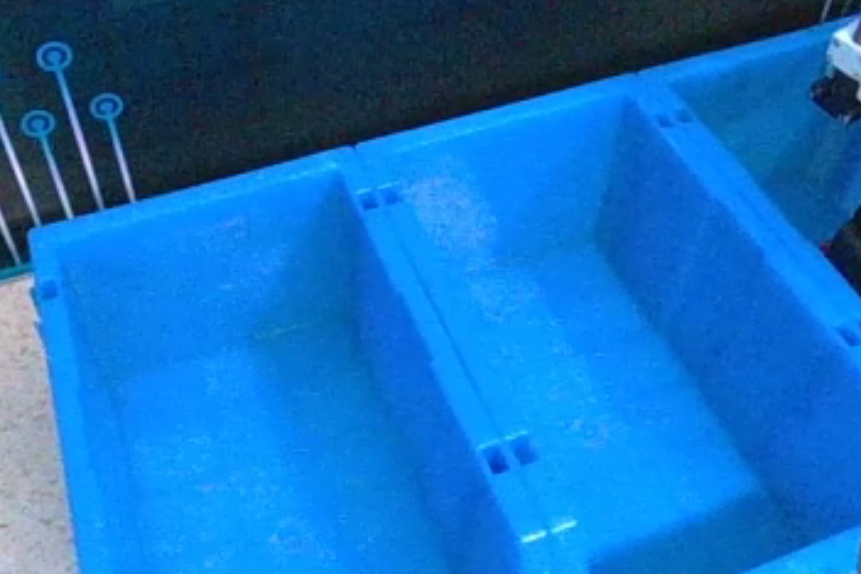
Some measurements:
The depth of the tray at 528,459 is 34.5 cm.
In the left-right direction, the tray at 528,459 is displaced from the claw by 5.3 cm to the right.
